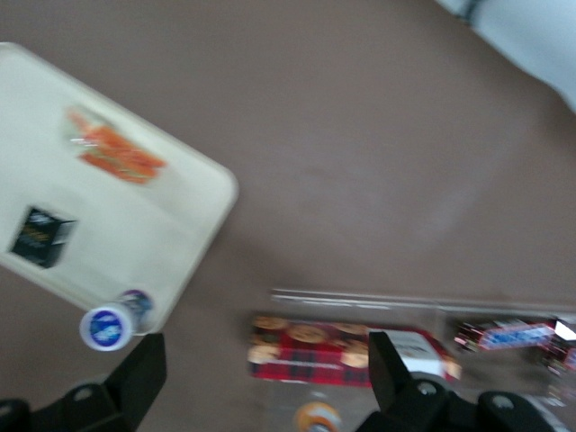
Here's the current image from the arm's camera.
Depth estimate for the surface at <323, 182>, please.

0.488m.

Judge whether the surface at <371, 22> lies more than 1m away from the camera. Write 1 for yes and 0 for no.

0

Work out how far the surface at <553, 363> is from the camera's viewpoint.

0.467m.

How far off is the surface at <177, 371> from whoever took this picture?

0.499m.

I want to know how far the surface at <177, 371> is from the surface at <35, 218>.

0.284m.

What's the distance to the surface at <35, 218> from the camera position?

0.450m.

